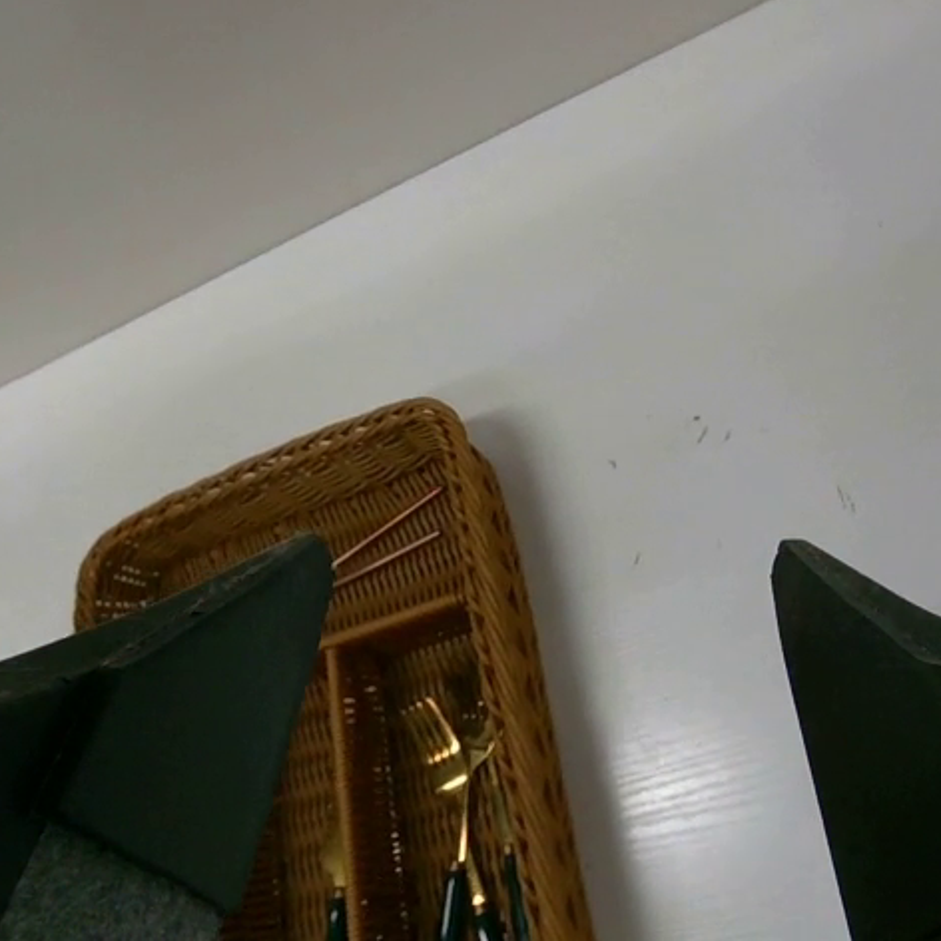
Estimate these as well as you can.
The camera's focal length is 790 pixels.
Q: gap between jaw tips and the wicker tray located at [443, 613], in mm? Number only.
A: 284
